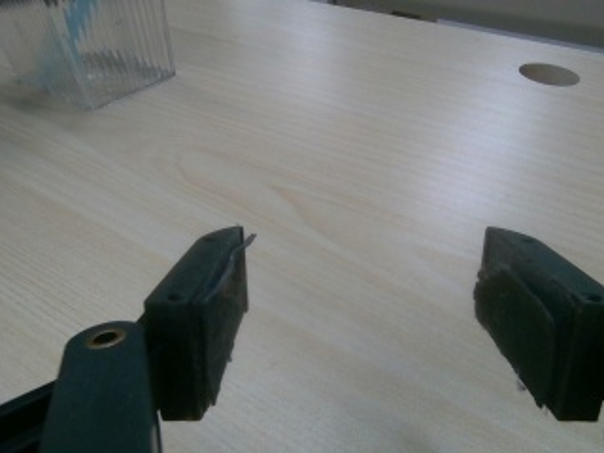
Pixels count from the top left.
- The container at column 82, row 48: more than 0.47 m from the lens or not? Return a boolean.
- False
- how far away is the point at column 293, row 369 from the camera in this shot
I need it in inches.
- 5.9 in.
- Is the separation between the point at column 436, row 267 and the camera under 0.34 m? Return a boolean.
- True
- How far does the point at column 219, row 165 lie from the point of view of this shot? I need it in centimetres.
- Somewhere near 24.7 cm.
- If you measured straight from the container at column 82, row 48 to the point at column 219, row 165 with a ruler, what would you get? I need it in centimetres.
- It's about 12.6 cm.
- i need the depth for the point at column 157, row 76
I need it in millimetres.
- That's 326 mm.
